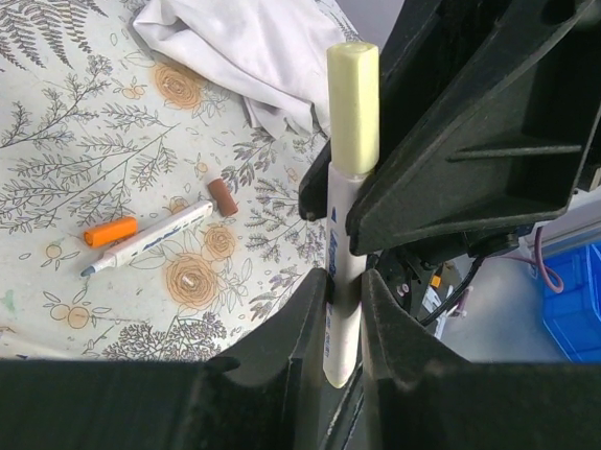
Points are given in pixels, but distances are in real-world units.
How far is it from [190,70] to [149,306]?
21.8 centimetres

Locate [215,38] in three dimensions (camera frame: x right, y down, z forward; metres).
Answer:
(-0.076, -0.170, 0.416)

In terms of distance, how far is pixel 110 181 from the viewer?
32.2 cm

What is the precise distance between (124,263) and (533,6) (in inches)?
10.81

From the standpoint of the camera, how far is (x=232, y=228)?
374 mm

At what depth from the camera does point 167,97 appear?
382mm

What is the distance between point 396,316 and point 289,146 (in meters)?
0.376

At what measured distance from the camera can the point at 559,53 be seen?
0.417ft

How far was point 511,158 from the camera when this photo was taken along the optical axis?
14.1 cm

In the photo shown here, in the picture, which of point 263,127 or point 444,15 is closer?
point 444,15

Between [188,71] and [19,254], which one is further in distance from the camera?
[188,71]

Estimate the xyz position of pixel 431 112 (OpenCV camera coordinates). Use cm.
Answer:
(3.5, -3.0, 11.7)

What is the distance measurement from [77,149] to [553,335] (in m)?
0.722

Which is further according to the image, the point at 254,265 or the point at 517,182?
the point at 254,265

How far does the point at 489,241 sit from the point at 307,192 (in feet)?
1.221

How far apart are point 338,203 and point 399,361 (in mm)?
55

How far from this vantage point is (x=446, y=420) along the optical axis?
3.4 centimetres

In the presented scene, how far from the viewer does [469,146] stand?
0.409 feet

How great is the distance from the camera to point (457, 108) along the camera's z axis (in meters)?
0.113

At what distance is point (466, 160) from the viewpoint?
0.127m

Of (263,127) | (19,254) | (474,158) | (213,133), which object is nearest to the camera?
(474,158)

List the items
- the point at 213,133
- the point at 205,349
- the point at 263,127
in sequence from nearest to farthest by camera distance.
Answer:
1. the point at 205,349
2. the point at 213,133
3. the point at 263,127

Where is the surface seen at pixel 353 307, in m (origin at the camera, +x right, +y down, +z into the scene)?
(0.017, 0.026, 0.144)
